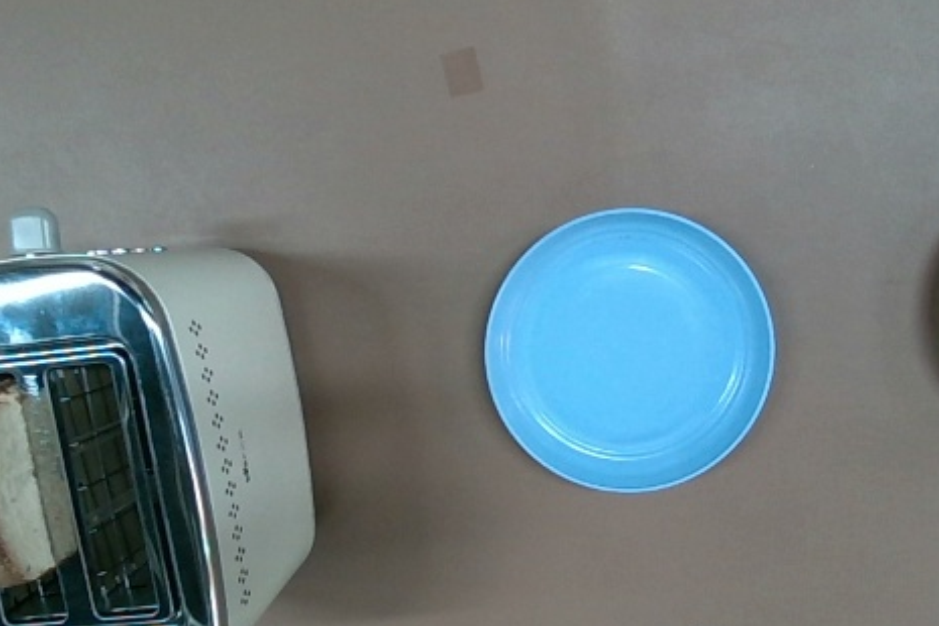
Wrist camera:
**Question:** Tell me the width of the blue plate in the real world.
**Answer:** around 7.8 in

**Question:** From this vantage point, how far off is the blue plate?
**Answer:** around 21.8 in

